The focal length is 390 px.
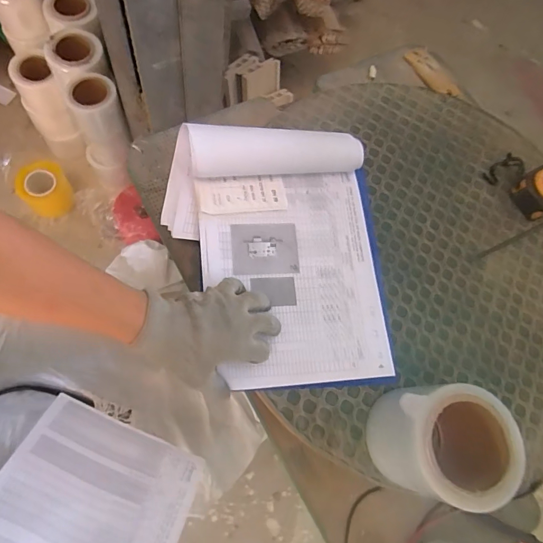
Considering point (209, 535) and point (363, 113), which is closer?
point (363, 113)

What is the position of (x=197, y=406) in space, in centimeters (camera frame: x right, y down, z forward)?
(-13.3, 24.2, 69.7)

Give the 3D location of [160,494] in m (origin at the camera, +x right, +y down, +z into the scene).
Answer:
(-0.132, 0.264, 0.457)

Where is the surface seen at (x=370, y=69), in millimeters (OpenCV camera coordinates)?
(158, -327, 655)

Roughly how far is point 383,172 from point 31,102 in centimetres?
91.8

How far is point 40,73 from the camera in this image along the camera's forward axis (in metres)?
0.949

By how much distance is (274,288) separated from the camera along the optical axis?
47.5 cm

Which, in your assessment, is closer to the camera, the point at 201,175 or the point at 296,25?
the point at 201,175

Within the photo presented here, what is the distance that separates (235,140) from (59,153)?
3.080 ft

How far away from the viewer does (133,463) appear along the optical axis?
47.3 cm

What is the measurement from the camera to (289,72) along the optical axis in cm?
136.7

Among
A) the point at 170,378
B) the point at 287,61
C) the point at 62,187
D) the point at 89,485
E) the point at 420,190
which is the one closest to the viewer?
the point at 89,485

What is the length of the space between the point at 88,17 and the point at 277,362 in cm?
93.7

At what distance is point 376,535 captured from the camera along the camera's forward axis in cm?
44.2

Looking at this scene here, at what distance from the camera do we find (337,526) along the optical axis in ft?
1.441

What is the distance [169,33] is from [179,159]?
0.311 meters

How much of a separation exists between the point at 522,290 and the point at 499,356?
10.1cm

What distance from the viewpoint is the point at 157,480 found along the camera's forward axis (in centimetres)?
46.8

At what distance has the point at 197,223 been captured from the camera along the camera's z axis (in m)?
0.486

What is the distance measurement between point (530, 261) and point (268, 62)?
2.572ft

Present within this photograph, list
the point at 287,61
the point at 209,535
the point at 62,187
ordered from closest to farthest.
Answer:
the point at 209,535 → the point at 62,187 → the point at 287,61

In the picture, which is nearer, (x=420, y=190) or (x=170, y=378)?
(x=420, y=190)

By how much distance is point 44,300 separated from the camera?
296mm
